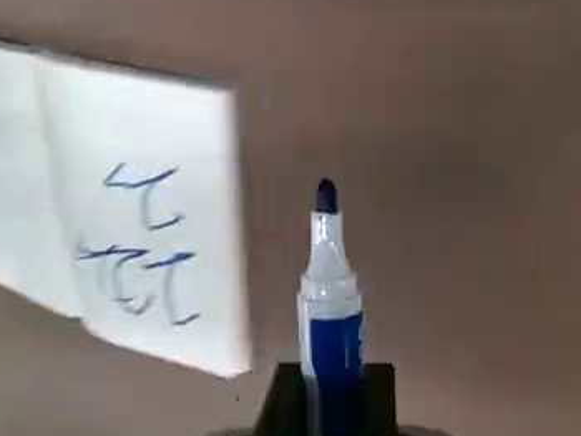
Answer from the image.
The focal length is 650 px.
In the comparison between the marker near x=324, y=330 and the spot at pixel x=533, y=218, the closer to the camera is the marker near x=324, y=330.
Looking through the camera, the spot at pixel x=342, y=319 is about one hundred forty-one millimetres away.
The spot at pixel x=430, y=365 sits three hundred eighty-four millimetres from the camera.
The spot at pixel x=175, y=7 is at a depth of three hundred forty-eight millimetres.
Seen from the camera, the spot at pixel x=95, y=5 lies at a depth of three hundred seventy-five millimetres.
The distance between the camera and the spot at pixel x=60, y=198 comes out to four hundred sixty millimetres.
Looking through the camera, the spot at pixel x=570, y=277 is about three hundred ten millimetres away.
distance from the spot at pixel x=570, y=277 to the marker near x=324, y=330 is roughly two hundred fifteen millimetres
